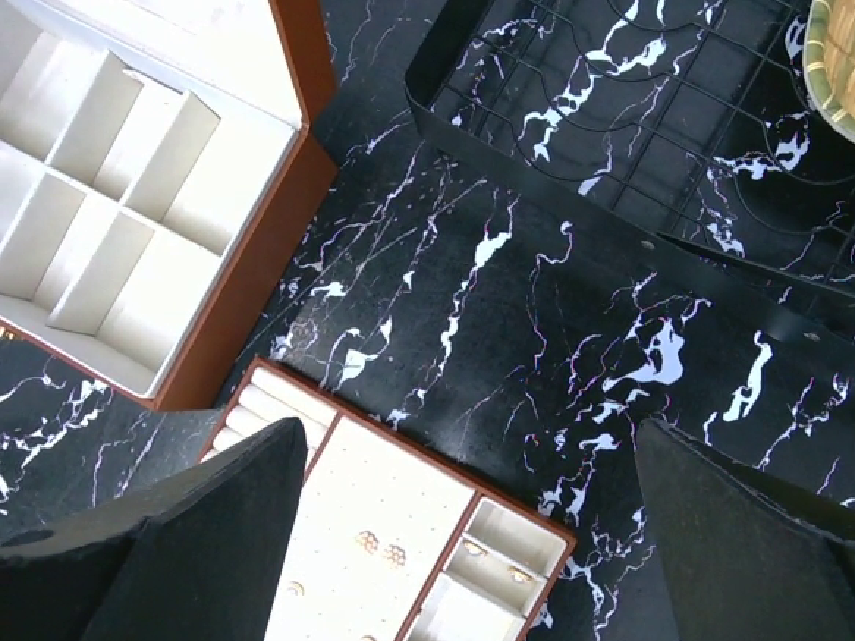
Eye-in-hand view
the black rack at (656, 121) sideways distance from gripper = Right 11.6 centimetres
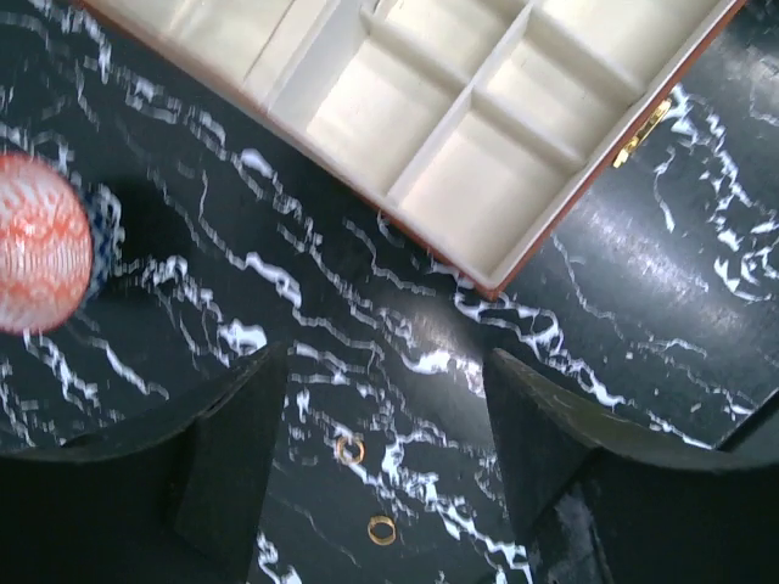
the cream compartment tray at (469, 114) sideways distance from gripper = Right 5.0 centimetres
